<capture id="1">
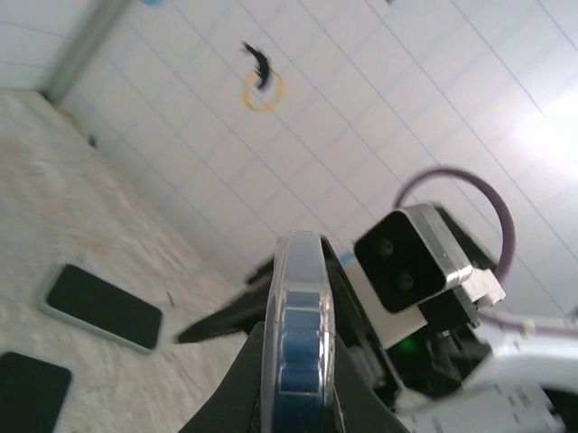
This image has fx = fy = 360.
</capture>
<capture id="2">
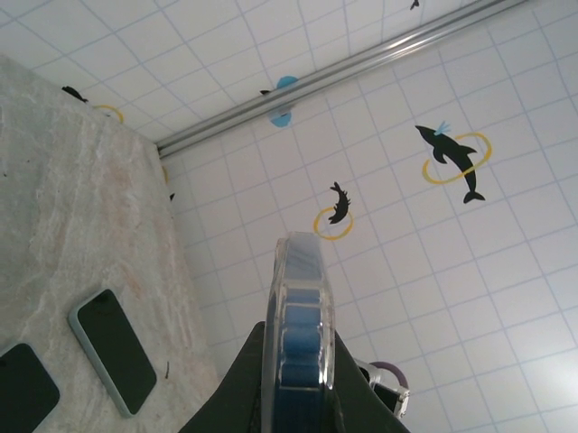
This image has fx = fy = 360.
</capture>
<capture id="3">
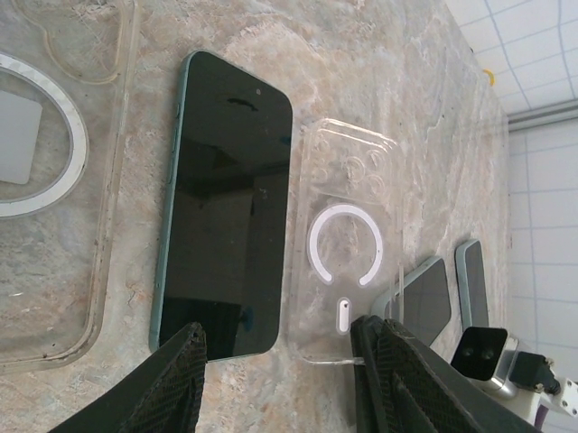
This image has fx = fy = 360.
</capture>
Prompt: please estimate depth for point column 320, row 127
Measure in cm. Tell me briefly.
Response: The depth is 24.8 centimetres.

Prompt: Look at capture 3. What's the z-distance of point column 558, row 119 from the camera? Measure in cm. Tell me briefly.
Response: That's 68.8 centimetres.

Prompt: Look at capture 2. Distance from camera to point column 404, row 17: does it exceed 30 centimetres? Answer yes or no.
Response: yes

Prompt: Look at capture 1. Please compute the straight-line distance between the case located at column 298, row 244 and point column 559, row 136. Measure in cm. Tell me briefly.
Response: 70.6 centimetres

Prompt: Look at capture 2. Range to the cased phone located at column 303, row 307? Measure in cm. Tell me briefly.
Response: Looks like 7.1 centimetres.

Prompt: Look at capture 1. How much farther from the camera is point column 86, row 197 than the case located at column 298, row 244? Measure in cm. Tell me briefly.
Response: It's 45.9 centimetres farther away.

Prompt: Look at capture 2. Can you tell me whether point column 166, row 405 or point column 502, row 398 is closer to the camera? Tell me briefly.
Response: Point column 166, row 405 is nearer.

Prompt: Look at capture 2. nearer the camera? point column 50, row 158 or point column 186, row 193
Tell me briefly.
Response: The closer one is point column 50, row 158.

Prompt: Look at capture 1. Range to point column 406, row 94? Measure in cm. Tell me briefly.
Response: 61.5 centimetres, roughly.

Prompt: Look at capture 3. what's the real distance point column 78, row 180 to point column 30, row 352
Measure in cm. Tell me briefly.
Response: About 6.3 centimetres apart.

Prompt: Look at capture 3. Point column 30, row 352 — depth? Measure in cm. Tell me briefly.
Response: Close to 12.0 centimetres.

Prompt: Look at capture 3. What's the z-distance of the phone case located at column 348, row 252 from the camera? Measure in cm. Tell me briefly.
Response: Depth: 26.2 centimetres.

